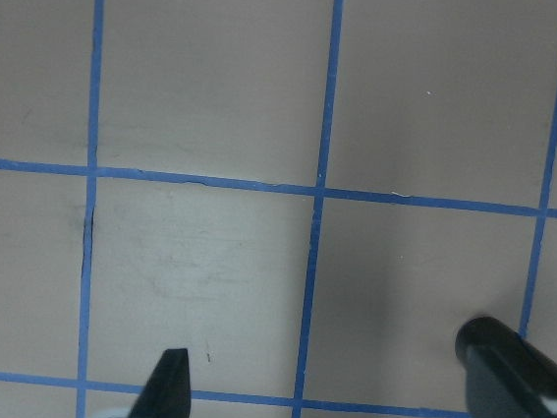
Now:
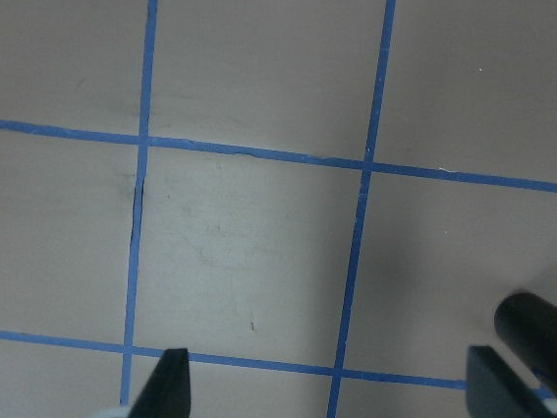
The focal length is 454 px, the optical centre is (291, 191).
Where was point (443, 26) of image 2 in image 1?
[390, 50]
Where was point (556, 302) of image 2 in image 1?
[517, 326]
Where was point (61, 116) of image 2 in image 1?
[8, 149]
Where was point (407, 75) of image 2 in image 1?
[355, 100]
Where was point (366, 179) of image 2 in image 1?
[319, 205]
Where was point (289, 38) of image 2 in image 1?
[236, 66]
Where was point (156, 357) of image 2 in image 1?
[111, 391]
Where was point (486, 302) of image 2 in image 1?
[446, 327]
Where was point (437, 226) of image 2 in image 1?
[393, 251]
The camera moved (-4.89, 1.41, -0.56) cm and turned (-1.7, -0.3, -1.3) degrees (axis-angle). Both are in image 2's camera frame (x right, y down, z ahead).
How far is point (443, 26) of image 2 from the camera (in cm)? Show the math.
In image 1: (390, 50)
Lens distortion: small
With the camera's turn undone = (390, 50) rotated by (1.7, 0.3, 1.3) degrees = (397, 37)
Disparity in x = 397 - 443 = -46 px
Pixels from centre = 397 - 291 = 106 px
Depth = (focal length * move right - pixels from centre * move ahead) / disparity = (454 * (-4.89) - 106 * (-0.56)) / (-46) = (-2220.06 - (-59.36)) / (-46) = -2160.7 / (-46) = 47.0 cm
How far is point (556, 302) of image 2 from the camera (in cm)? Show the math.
In image 1: (517, 326)
Lens distortion: small
With the camera's turn undone = (517, 326) rotated by (1.7, 0.3, 1.3) degrees = (515, 317)
Disparity in x = 515 - 556 = -41 px
Pixels from centre = 515 - 291 = 224 px
Depth = (focal length * move right - pixels from centre * move ahead) / disparity = (454 * (-4.89) - 224 * (-0.56)) / (-41) = (-2220.06 - (-125.44)) / (-41) = -2094.62 / (-41) = 51.1 cm
